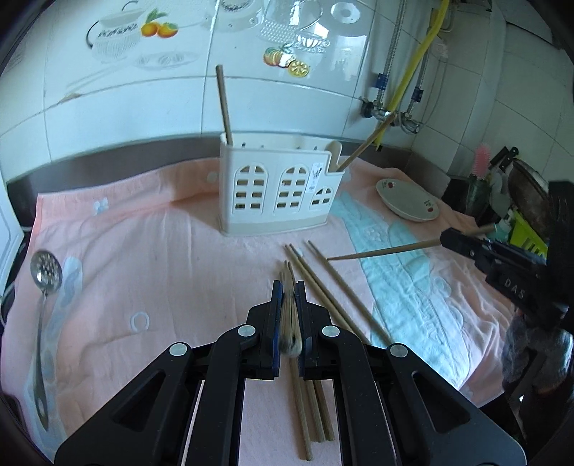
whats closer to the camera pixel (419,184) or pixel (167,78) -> pixel (167,78)
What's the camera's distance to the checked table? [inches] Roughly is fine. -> Checked table not found
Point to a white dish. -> (407,199)
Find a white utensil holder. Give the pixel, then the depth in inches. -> (280,193), 12 inches
